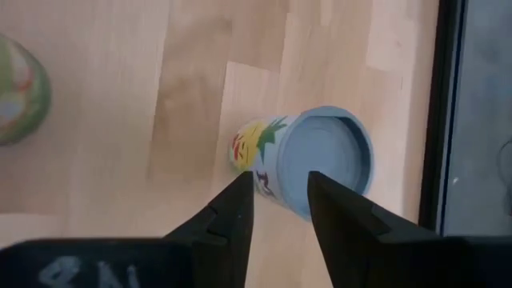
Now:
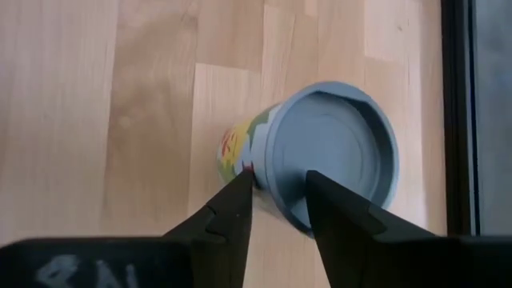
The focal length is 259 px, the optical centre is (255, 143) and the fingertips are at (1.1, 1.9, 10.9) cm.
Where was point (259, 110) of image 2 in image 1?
[272, 114]
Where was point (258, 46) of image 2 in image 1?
[279, 49]
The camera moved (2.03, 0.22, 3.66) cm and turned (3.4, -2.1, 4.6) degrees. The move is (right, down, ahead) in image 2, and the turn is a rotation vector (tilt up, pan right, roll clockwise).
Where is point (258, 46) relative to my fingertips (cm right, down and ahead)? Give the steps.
Same point in image 1: (279, 49)
Lens distortion: small
Without the rotation = (279, 49) rotated by (-3.4, 2.1, -4.6) degrees = (281, 64)
Parallax in x = 281 - 258 = 23 px
Pixels from centre = 281 - 255 = 26 px
Depth = (focal length · move right - pixels from centre · move ahead) / parallax = (259 · 2.03 - 26 · 3.66) / 23 = (525.77 - 95.16) / 23 = 430.61 / 23 = 18.7 cm
Right of the camera = (x - centre x) · depth / focal length = (258 - 255) · 18.7 / 259 = 0.2 cm
Down from the camera = (y - centre y) · depth / focal length = (46 - 143) · 18.7 / 259 = -7.0 cm
From the fingertips = (right, down, depth) - fingertips = (0.2, -7.0, 18.7) - (1.1, 1.9, 10.9) = (-0.9, -8.9, 7.8) cm
Would closing now pinch that exact spot? no
